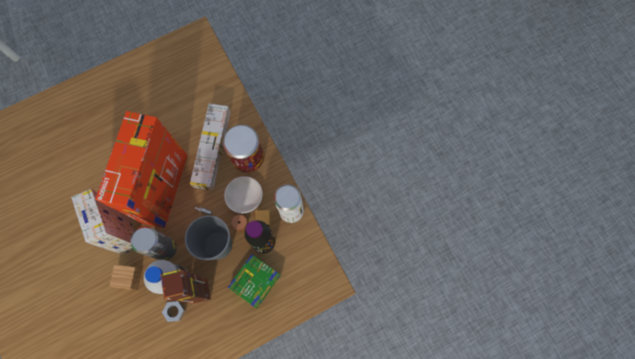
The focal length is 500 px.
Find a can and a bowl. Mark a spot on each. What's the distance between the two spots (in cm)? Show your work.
Can: at (153, 244), depth ≈ 95.9 cm
Bowl: at (243, 194), depth ≈ 111.7 cm
Difference in the image plane ≈ 17.4 cm
Depth difference = 111.7 - 95.9 = 15.8 cm
Straight-line distance = sqrt(difference in the image plane^2 + depth difference^2) = sqrt(17.4^2 + 15.8^2) = 23.5 cm
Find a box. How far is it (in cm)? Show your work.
Position in the image: (210, 147)
Edges: (201, 188), (219, 106)
Size in the image = sqrt((219 - 201)^2 + (188 - 106)^2) = 84 px
True size ≈ 19.4 cm
Distance = focal length * true size / size in the image = 500 * 19.4 / 84 = 115.5 cm
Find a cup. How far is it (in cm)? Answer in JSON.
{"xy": [208, 238], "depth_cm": 109.2}
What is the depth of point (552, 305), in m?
1.637
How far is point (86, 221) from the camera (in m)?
0.930
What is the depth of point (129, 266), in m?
1.037
